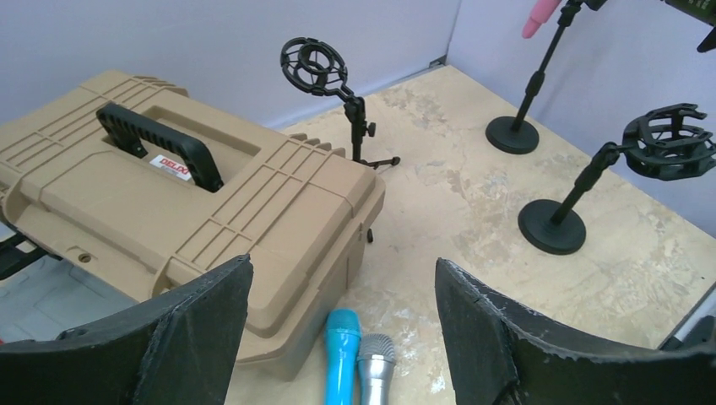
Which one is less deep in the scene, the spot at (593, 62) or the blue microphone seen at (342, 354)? The blue microphone seen at (342, 354)
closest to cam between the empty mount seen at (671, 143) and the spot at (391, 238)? The empty mount seen at (671, 143)
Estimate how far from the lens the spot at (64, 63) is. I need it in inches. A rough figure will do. About 20 inches
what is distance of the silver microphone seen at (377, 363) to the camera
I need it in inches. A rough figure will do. About 17 inches
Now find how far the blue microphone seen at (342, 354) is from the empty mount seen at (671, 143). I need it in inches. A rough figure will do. About 18 inches
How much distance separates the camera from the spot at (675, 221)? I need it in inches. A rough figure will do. About 25 inches
